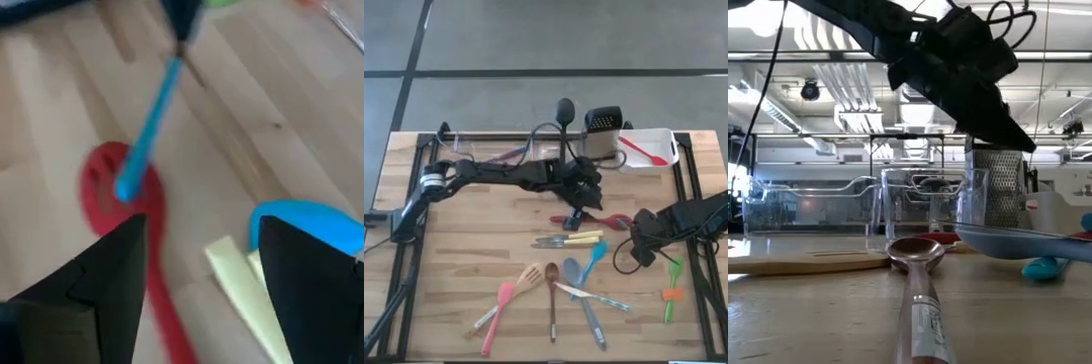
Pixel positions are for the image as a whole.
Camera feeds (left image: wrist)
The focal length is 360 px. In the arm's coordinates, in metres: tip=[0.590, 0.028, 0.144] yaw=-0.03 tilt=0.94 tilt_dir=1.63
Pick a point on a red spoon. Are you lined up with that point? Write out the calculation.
Red spoon: at (108, 190)
Spot straight below the gripper: (214, 312)
Gap right in the picture: about -0.063 m
Gap up in the picture: about 0.072 m
Picture right, in the arm's axes = (cos(yaw), sin(yaw)) = (cos(-0.03), sin(-0.03)) = (1.000, -0.030)
Picture up, in the arm's axes = (-sin(yaw), cos(yaw)) = (0.030, 1.000)
Move = gap right * picture right + gap up * picture up = -0.063 * (1.000, -0.030) + 0.072 * (0.030, 1.000) = (-0.061, 0.074) m
Target = tip + move = (0.590, 0.028) + (-0.061, 0.074) = (0.529, 0.102) m
Length of the move = sqrt((-0.061)^2 + 0.074^2) = 0.096 m
Lined up (within 0.02 m)? 0.096 >= 0.02, so no
